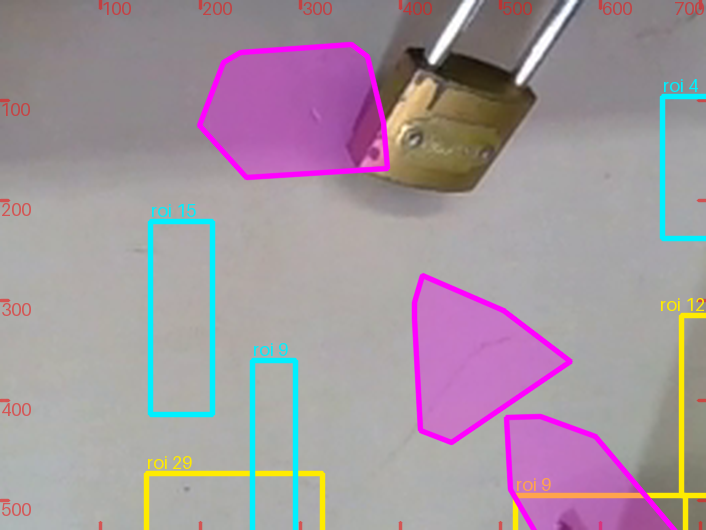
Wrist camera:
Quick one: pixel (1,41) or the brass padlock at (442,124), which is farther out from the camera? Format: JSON {"result": "brass padlock at (442,124)"}
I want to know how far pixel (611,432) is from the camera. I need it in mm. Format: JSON {"result_mm": 256}
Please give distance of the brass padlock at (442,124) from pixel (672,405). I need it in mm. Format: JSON {"result_mm": 110}
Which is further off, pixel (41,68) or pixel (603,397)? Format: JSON {"result": "pixel (603,397)"}
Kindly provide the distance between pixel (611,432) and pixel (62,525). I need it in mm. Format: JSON {"result_mm": 132}
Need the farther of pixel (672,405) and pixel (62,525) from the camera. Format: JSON {"result": "pixel (672,405)"}
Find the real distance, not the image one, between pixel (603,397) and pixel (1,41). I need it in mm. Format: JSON {"result_mm": 159}
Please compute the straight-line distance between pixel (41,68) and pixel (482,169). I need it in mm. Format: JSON {"result_mm": 90}
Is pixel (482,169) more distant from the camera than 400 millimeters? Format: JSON {"result": false}
